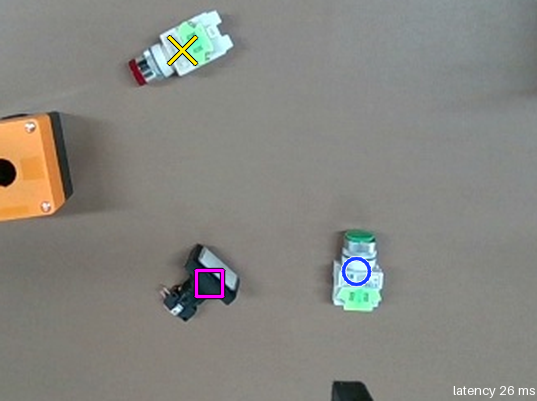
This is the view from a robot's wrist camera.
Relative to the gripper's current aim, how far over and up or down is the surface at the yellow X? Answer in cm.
Right: 0.6 centimetres; up: 11.4 centimetres

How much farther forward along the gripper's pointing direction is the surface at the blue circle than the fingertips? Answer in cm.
Approximately 36.4 centimetres

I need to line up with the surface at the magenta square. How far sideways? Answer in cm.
Right: 2.8 centimetres

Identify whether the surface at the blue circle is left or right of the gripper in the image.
Right

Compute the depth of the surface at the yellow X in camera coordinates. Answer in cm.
Approximately 50.8 centimetres

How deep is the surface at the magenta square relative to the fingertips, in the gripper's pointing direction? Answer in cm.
Approximately 36.6 centimetres

